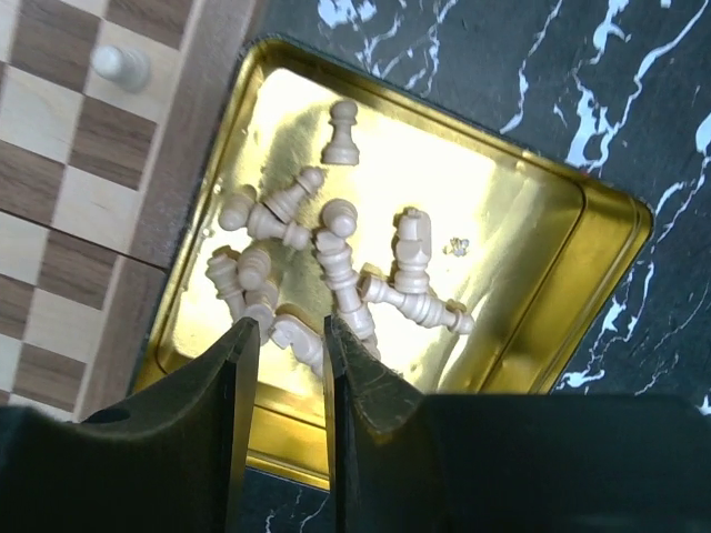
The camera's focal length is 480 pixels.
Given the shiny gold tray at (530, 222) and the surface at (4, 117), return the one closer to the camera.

the surface at (4, 117)

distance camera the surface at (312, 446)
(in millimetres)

253 mm

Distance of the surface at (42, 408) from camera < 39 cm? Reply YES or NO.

YES

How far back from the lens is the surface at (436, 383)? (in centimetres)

26.2 cm

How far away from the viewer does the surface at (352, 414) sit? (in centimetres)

7.4 cm

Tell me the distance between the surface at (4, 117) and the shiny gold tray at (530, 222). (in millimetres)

236 mm

